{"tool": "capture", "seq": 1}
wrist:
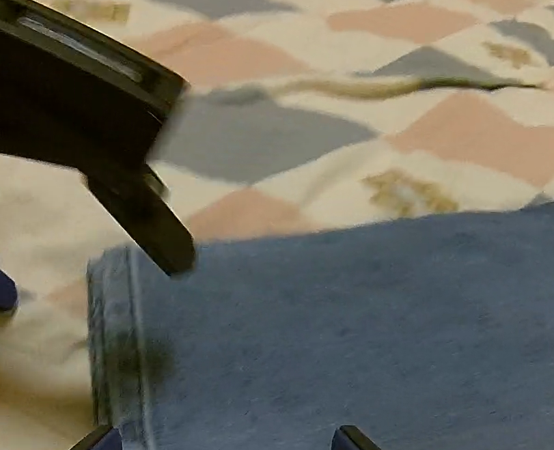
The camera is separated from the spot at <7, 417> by 20.3cm.
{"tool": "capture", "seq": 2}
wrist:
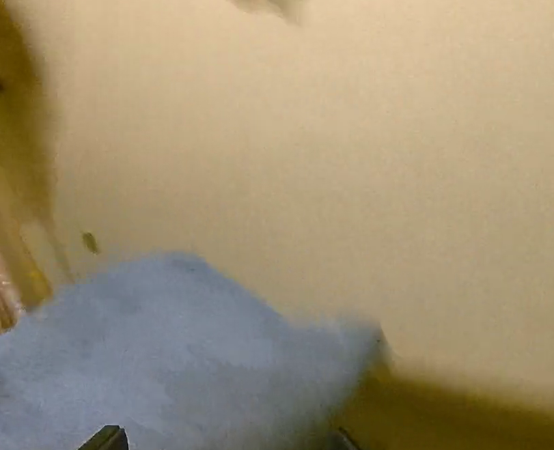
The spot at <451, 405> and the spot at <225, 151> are 90.1cm apart.
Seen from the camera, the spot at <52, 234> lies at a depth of 210.7cm.
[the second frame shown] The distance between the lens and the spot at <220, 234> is 153.7cm.
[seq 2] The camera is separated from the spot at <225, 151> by 138.5cm.
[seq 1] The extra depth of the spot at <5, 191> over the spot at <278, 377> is 4.4cm.
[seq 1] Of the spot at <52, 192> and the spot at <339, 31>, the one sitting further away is the spot at <339, 31>.
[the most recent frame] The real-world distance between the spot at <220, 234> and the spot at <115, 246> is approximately 57.3cm.
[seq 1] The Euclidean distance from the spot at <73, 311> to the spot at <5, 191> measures 9.7cm.
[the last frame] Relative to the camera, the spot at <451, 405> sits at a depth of 120.6cm.
